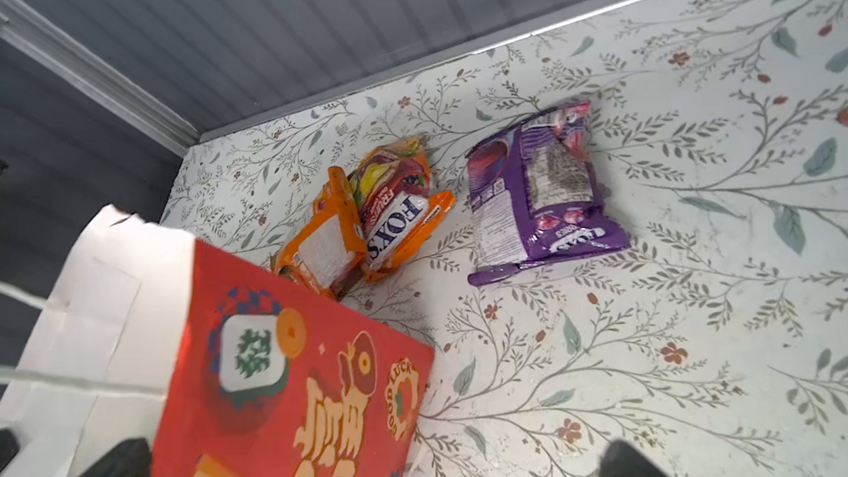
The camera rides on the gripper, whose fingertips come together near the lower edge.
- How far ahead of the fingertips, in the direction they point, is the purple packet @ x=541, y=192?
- 0.284 m
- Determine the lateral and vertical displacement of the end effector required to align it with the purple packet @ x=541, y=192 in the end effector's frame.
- 0.145 m right and 0.078 m down
